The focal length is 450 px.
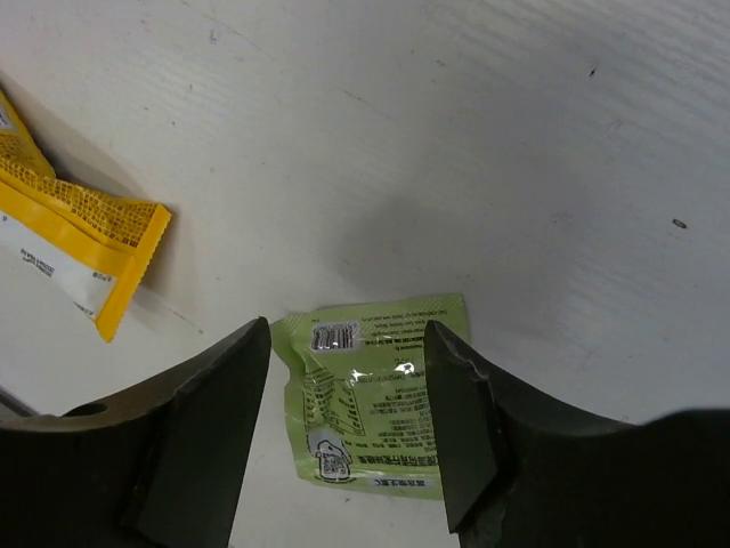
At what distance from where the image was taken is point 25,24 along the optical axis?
0.600ft

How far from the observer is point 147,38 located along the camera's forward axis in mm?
166

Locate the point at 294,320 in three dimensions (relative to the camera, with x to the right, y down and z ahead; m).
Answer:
(-0.031, 0.017, 0.195)

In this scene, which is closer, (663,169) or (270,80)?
(663,169)

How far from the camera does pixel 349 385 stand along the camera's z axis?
18.5cm

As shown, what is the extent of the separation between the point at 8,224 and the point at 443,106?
7.28 inches

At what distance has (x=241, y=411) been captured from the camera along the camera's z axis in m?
0.114

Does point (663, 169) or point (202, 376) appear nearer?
point (202, 376)

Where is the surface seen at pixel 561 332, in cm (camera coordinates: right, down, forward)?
(6.9, 1.8, 15.7)

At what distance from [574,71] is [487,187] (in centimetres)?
4.0

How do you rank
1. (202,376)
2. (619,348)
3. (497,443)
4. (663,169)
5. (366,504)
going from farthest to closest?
(366,504)
(619,348)
(663,169)
(202,376)
(497,443)

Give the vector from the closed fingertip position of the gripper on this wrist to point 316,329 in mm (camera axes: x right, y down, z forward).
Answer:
(-14, 4, 39)

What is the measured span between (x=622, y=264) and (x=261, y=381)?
0.119m

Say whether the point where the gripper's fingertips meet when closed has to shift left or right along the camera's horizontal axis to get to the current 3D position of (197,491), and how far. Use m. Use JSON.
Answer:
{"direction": "left", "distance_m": 0.026}

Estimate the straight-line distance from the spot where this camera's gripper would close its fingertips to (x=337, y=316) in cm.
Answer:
3.7

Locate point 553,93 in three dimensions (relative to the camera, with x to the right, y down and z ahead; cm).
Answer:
(5.5, -5.4, 12.9)

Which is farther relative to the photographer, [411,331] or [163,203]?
[163,203]

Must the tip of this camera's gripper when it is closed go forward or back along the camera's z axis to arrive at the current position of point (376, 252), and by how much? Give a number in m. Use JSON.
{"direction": "forward", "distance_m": 0.020}

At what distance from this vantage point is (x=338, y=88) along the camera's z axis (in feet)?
0.490

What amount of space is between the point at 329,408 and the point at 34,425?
142mm

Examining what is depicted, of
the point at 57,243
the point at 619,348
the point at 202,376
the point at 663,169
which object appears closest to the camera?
the point at 202,376

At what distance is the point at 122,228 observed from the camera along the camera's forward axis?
0.628 feet

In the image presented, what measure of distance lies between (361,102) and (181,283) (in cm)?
12.3

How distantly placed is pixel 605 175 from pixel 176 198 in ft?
0.541

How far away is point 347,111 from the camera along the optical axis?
15.2 centimetres

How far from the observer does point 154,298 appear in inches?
8.77

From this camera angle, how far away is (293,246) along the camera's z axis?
7.14 inches
